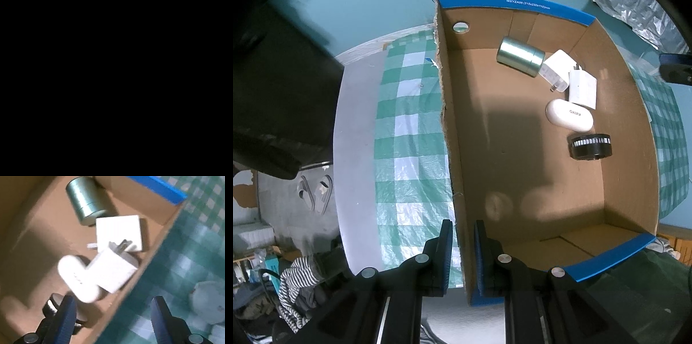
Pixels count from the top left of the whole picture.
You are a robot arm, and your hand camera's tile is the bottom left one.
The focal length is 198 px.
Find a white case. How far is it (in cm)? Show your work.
Pixel: (78, 281)
Opposite edges: (63, 256), (93, 301)
Apparent span = √((93 - 63)² + (301 - 256)²) = 54 px
Physical span ≈ 7.3 cm
Depth = focal length · physical span / apparent span = 198 · 7.3 / 54 = 26.8 cm
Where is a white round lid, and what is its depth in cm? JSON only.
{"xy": [211, 302], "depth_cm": 25.0}
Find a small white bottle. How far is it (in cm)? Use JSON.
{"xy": [219, 333], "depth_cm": 23.7}
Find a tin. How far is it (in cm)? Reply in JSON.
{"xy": [88, 202], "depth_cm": 25.8}
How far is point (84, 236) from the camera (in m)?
0.292
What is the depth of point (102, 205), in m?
0.262
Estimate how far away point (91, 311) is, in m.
0.276
